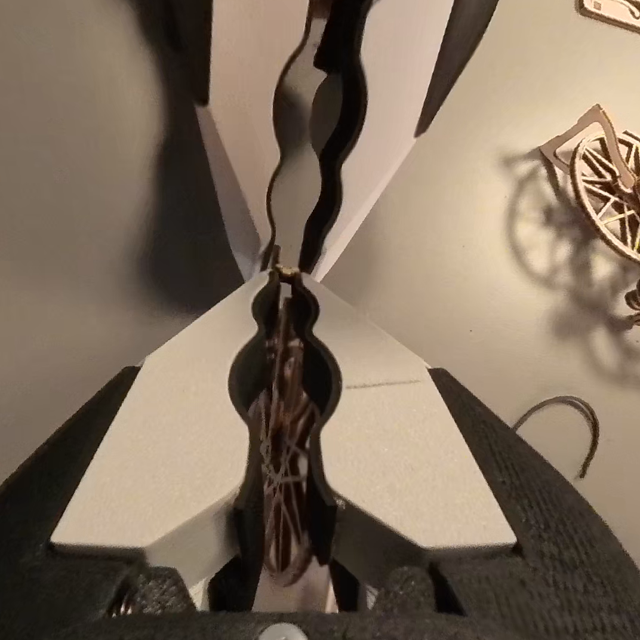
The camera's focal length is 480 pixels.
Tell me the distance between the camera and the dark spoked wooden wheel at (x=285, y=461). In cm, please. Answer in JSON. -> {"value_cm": 16.3}
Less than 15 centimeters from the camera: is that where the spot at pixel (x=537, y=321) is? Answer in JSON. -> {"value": false}
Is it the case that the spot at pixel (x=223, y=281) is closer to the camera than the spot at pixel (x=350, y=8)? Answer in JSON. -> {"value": false}
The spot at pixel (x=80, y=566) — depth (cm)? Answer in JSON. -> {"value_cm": 6.0}
